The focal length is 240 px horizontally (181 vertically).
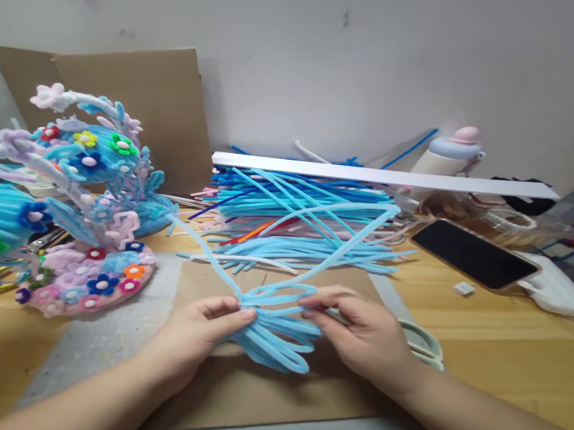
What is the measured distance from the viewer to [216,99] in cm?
42.8

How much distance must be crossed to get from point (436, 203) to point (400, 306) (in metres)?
0.399

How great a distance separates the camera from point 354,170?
0.513 meters

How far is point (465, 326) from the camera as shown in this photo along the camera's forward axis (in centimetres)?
36.7

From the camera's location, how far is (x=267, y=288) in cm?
24.9

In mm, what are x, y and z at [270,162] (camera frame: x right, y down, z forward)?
(-39, -141, 488)

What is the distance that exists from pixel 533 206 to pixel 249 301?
23.31 inches

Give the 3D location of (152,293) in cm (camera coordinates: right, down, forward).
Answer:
(-18.9, 14.5, 29.7)

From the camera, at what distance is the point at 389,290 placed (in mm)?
391

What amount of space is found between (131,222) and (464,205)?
652mm

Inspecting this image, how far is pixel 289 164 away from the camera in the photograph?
1.622 ft

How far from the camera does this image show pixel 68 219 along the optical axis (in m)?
0.269

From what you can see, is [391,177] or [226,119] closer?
[226,119]

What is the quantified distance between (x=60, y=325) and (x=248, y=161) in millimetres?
443

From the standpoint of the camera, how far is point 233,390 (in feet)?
0.743

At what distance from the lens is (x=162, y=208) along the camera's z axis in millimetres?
417

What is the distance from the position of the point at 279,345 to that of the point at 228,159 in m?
0.400

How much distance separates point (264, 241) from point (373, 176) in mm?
279

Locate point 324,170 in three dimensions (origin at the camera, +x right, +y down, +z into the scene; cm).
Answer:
(6.7, -11.5, 49.6)
